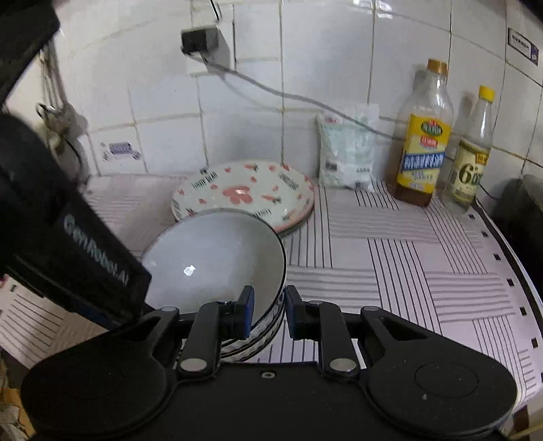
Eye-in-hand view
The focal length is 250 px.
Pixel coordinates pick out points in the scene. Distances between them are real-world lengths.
[INFO] measured distance point (221,153) to point (246,209): 7.0 inches.
[INFO] measured distance point (248,234) to point (340,237): 8.0 inches.
[INFO] measured distance point (158,98) to point (106,149): 7.7 inches.
